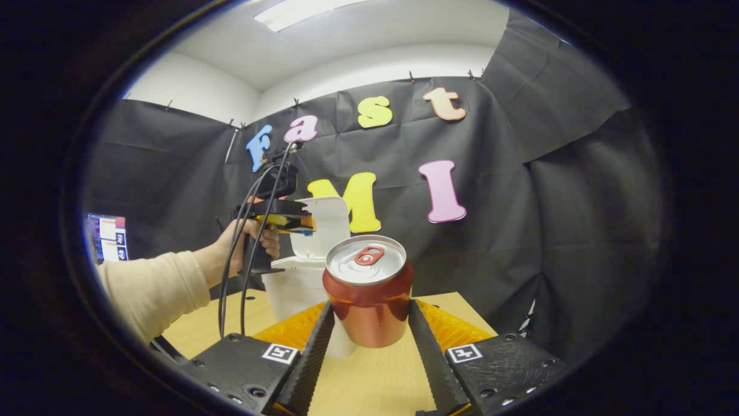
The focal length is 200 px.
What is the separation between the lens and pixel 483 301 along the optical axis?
0.66m

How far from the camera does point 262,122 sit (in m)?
1.16

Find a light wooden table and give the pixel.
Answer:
[371, 381]

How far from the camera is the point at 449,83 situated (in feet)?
2.67

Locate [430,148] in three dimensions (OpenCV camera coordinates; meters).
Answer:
(0.279, -0.314, 0.829)

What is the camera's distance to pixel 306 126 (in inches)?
41.60

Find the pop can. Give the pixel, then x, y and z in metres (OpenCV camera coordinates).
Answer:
(368, 290), at (-0.001, 0.051, 0.098)

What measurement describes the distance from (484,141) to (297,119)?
1108 mm

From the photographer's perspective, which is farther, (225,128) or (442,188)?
(225,128)

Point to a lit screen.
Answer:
(107, 237)

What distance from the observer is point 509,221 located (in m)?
0.67

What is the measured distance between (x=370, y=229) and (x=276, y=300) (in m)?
0.56

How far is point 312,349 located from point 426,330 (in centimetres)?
6.5

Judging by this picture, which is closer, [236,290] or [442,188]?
[442,188]

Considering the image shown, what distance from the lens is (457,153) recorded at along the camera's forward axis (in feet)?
2.54

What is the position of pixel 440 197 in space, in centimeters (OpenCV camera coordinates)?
(29.8, -5.4, 77.4)

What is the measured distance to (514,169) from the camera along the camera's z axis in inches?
26.57

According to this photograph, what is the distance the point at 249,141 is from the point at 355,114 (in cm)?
81.3

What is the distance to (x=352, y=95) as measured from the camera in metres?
1.01

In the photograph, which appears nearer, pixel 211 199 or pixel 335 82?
pixel 211 199
